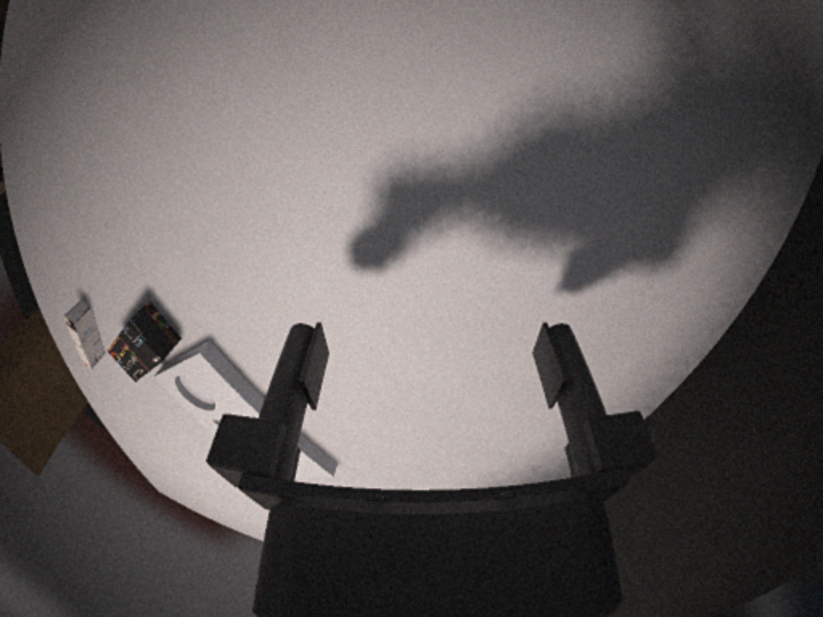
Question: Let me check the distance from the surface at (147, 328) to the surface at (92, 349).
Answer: 15.8 cm.

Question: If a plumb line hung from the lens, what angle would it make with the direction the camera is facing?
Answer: 35 deg.

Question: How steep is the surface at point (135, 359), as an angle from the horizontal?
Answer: 0 deg.

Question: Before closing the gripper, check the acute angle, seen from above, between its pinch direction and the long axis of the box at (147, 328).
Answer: 30 deg.

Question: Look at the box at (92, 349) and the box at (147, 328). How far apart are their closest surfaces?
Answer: 5.5 cm.

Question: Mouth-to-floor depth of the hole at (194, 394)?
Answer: 0.8 cm.

